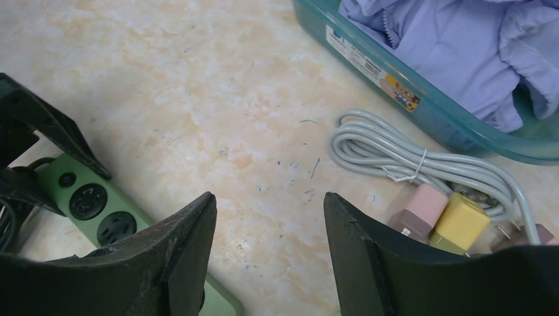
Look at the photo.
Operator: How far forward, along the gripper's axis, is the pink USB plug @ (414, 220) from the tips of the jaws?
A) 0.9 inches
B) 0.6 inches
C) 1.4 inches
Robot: C
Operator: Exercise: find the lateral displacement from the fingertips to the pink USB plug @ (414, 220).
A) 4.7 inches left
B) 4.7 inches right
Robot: B
